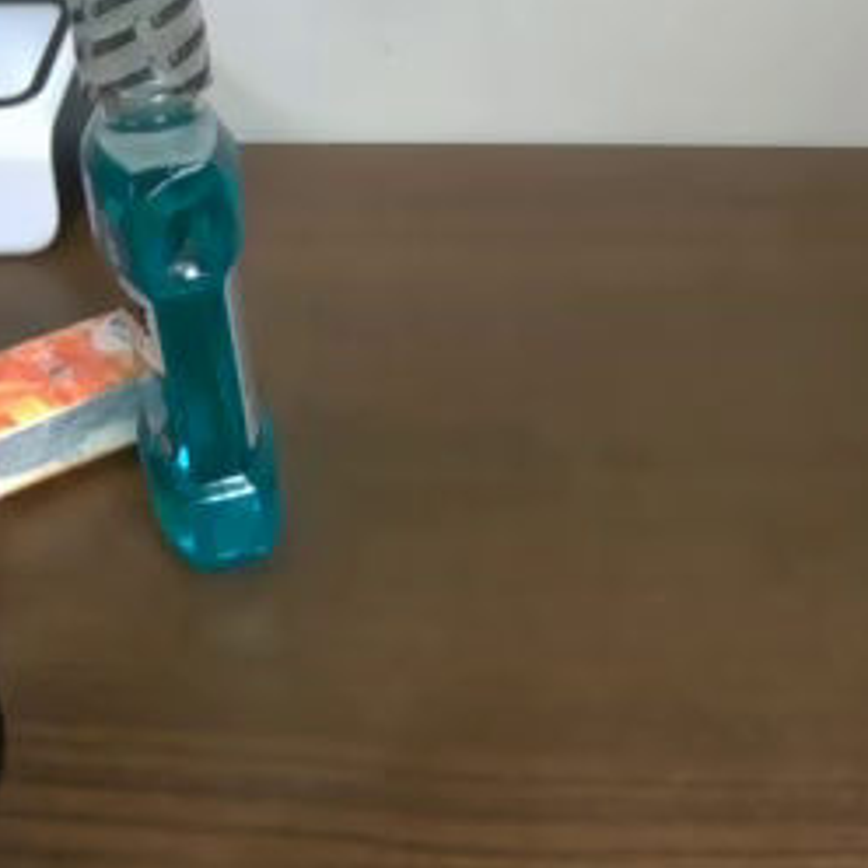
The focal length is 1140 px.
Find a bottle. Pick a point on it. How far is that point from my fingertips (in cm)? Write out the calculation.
Where the fingertips would meet: pixel (540, 694), depth ≈ 9.5 cm
Bottle: pixel (159, 155), depth ≈ 27.9 cm
Forward = object depth - fingertip depth = 27.9 - 9.5 = 18.4 cm
Right of the fingertips ≈ -9.4 cm
Down from the fingertips ≈ -6.5 cm
Straight-line distance = √(forward² + right² + down²) = √(18.4² + (-9.4)² + (-6.5)²) = 21.7 cm
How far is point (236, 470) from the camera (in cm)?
33.0
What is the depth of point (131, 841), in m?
0.264
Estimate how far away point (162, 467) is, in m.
0.332
